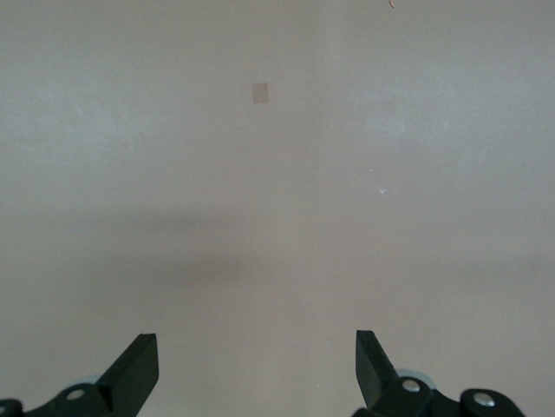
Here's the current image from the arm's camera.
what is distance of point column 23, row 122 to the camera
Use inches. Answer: 21 inches
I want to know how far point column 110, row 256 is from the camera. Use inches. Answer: 23 inches
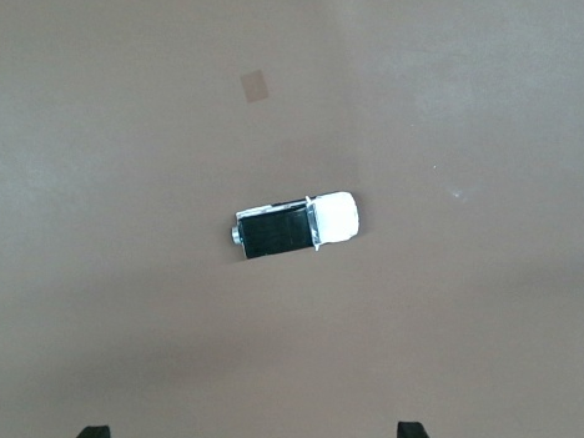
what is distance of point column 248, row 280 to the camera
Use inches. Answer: 21 inches
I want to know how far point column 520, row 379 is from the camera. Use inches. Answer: 22 inches
